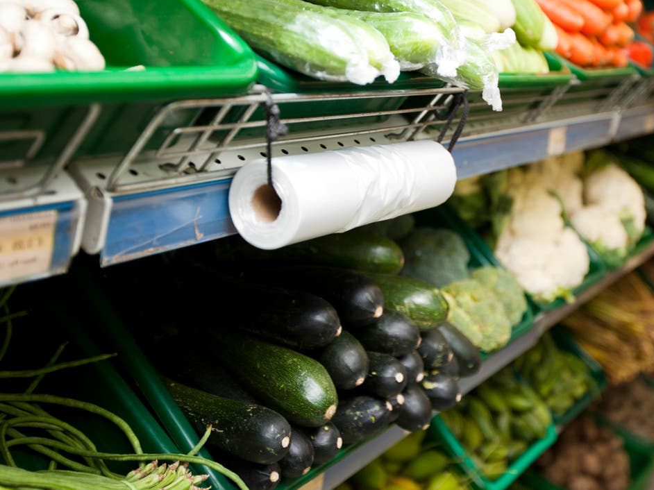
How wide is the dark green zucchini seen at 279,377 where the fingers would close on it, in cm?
I'd estimate 6.1 cm.
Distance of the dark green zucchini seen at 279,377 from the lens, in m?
Around 1.015 m.
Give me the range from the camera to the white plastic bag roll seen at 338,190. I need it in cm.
85.5 cm or so.
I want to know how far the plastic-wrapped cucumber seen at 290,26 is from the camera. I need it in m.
It's roughly 0.852 m from the lens.
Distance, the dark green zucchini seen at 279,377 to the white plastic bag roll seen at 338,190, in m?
It's about 0.263 m.
